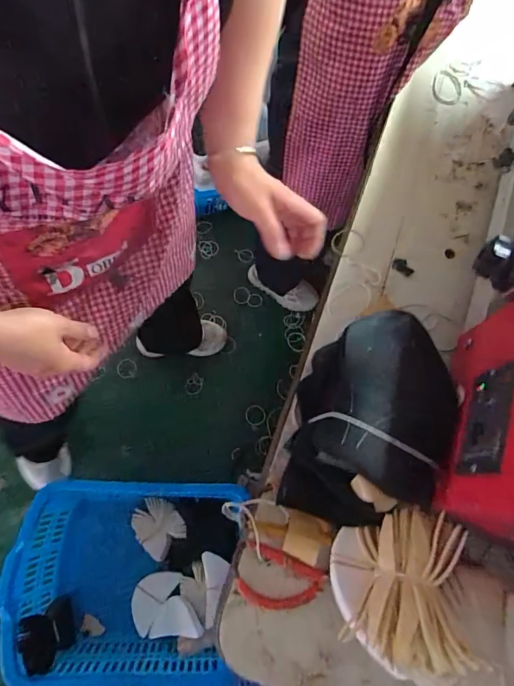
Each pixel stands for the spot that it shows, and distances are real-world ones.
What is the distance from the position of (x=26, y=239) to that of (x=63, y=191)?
0.170 m

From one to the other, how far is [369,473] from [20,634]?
0.950 metres

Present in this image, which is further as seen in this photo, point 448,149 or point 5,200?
point 448,149

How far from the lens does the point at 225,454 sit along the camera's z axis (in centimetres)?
120.5

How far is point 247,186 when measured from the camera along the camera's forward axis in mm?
430

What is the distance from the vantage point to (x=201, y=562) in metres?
1.022

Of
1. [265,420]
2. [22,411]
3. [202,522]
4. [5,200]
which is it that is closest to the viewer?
[5,200]

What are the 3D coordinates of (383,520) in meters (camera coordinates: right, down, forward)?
(0.123, 0.173, 0.402)

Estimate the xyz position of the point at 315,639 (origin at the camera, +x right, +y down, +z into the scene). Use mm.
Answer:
(57, 291, 405)

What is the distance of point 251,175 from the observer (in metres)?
0.428

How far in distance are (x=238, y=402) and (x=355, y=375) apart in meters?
0.898

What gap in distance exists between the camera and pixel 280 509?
429 mm

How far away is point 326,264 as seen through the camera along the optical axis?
49.87 inches

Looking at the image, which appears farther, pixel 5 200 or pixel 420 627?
pixel 420 627

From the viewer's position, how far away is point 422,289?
54.6 cm

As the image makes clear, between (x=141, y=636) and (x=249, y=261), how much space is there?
106.4 centimetres

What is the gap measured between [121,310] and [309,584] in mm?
403

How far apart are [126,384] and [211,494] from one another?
45.6 centimetres

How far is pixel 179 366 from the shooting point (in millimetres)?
1312

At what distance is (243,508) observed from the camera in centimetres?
42.6

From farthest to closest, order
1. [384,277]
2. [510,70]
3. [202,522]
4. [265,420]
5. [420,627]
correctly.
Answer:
[265,420] → [202,522] → [510,70] → [384,277] → [420,627]

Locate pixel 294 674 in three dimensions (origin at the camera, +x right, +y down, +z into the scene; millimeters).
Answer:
(36, 315, 392)

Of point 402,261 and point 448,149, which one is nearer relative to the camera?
point 402,261
